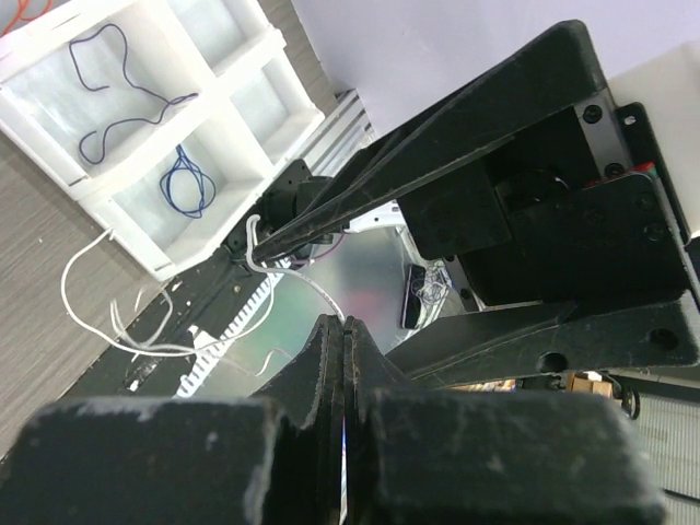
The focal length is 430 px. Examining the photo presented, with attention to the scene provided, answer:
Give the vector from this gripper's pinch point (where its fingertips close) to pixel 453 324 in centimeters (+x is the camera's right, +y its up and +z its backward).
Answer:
(4.6, -0.7, -3.0)

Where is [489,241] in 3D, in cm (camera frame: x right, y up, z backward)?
(5.6, 1.0, -17.3)

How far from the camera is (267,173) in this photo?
0.542 metres

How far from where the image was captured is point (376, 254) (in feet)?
2.889

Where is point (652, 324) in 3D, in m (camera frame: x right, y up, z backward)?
(0.092, -0.018, -0.130)

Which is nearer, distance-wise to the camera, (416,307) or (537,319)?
(537,319)

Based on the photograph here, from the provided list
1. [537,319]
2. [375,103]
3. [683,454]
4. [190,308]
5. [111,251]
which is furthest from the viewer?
[683,454]

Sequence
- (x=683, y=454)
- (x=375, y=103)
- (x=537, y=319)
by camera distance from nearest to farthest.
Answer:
(x=537, y=319) < (x=375, y=103) < (x=683, y=454)

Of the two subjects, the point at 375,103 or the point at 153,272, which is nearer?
the point at 153,272

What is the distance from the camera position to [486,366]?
0.486 ft

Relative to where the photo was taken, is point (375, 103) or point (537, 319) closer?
point (537, 319)

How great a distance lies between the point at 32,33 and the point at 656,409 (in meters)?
4.190

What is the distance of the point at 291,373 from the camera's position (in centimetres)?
8.9

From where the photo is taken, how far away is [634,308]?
0.429 ft

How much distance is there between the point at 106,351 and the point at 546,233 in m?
0.478

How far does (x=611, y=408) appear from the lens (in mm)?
34

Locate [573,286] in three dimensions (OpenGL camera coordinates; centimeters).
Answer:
(8.0, -0.8, -15.4)

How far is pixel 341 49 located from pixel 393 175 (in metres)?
0.706

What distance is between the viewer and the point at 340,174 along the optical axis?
0.613 ft

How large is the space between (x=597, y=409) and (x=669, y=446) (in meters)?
4.127

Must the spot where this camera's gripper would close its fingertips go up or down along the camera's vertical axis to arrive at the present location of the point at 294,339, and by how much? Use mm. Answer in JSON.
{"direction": "down", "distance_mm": 104}

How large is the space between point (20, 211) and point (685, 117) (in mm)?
499

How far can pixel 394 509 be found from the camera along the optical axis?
1.16 inches

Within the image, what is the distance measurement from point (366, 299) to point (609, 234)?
0.724m

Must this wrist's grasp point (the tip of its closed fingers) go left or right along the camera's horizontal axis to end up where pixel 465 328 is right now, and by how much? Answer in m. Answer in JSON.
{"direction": "right", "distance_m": 0.048}

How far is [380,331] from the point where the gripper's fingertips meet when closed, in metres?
0.762

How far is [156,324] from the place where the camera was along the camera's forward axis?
516mm
